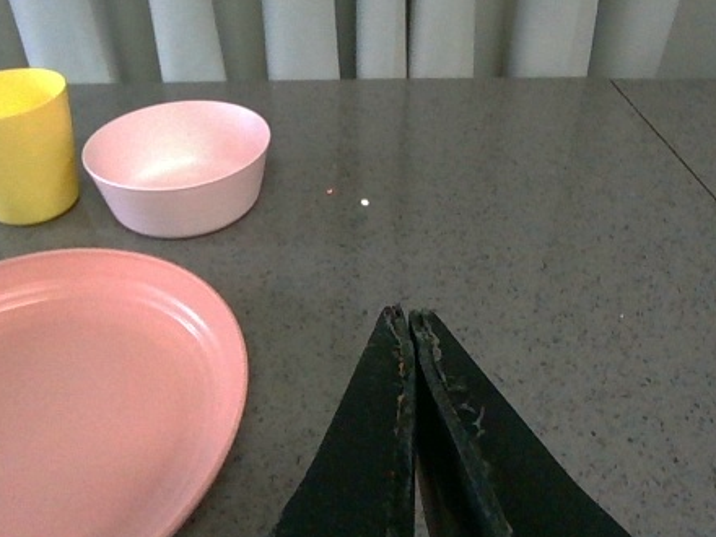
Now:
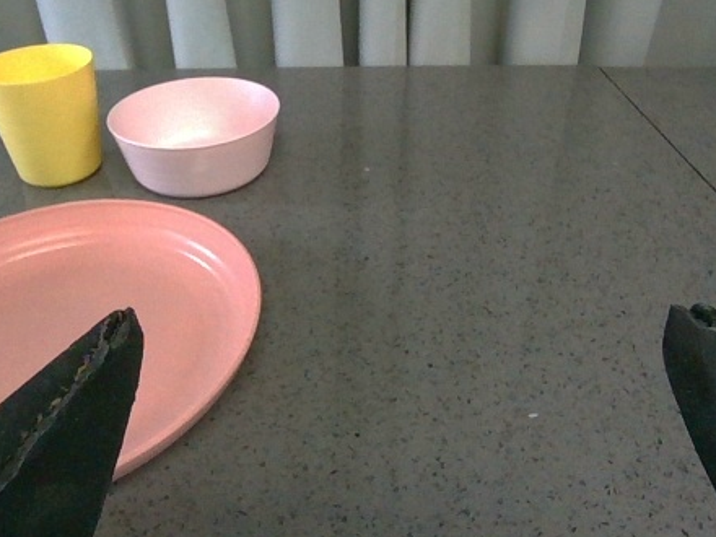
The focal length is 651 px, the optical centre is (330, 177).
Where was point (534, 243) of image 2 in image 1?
[548, 292]
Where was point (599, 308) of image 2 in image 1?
[621, 374]
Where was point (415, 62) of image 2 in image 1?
[416, 74]
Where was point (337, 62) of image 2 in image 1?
[333, 75]
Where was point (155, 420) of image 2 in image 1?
[127, 528]
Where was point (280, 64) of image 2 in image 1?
[273, 77]
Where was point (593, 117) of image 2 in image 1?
[606, 139]
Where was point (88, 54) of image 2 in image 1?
[61, 81]
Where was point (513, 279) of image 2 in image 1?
[526, 338]
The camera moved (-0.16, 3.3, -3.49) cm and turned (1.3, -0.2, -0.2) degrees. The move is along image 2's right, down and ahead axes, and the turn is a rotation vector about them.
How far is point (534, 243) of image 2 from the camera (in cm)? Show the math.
Same point in image 1: (548, 292)
Lens distortion: small
With the camera's turn undone = (548, 292) rotated by (-1.3, 0.2, 0.2) degrees = (551, 308)
Shift in y = 308 - 243 = 65 px
Pixels from centre = 308 - 177 = 131 px
Depth = (focal length * move down - pixels from centre * move ahead) / shift = (651 * 3.3 - 131 * (-3.49)) / 65 = (2148.3 - (-457.19)) / 65 = 2605.49 / 65 = 40.1 cm
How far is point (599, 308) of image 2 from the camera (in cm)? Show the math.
Same point in image 1: (621, 374)
Lens distortion: small
With the camera's turn undone = (621, 374) rotated by (-1.3, 0.2, 0.2) degrees = (625, 392)
Shift in y = 392 - 308 = 84 px
Pixels from centre = 392 - 177 = 215 px
Depth = (focal length * move down - pixels from centre * move ahead) / shift = (651 * 3.3 - 215 * (-3.49)) / 84 = (2148.3 - (-750.35)) / 84 = 2898.65 / 84 = 34.5 cm
